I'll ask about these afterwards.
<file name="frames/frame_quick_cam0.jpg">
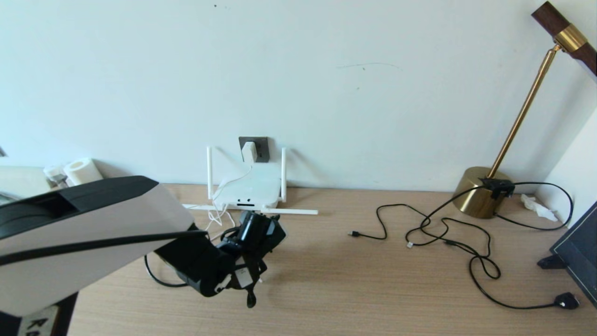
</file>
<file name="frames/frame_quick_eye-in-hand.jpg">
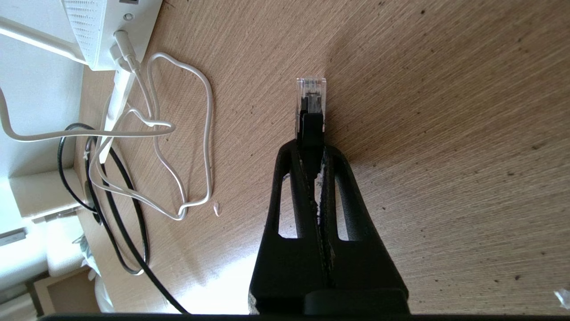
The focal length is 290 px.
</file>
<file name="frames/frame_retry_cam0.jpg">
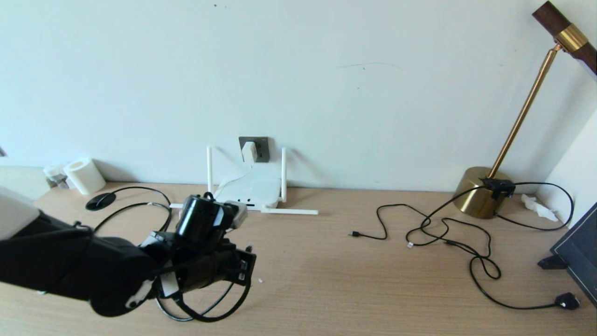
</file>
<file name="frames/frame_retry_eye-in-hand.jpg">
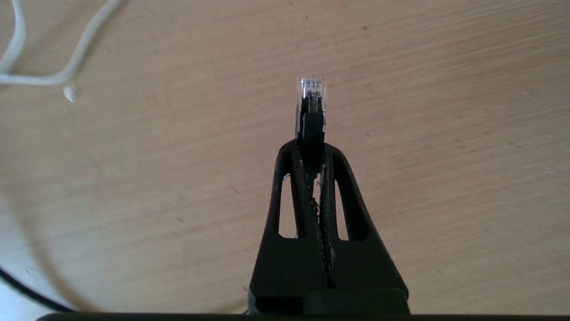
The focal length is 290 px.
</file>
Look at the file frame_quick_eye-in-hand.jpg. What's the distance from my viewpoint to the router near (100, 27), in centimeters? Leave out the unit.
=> 18.8
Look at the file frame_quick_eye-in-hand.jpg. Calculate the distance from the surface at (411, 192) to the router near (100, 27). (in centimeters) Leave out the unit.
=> 21.3
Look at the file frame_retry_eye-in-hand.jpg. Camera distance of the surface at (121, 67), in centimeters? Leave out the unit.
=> 22.2
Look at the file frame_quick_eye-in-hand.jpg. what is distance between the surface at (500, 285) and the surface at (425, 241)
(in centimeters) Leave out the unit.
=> 2.6
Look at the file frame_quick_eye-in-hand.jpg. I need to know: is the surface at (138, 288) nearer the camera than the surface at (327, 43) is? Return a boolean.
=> False
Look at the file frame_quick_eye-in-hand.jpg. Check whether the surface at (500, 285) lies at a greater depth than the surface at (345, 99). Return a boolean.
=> False
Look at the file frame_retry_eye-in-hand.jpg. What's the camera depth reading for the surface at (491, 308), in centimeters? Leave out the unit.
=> 20.5
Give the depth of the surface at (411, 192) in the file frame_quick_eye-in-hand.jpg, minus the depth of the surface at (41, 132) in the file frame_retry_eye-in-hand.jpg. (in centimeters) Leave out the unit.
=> -11.4
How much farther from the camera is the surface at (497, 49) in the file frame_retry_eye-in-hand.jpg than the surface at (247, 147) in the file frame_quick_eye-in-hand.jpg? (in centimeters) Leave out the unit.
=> 5.0
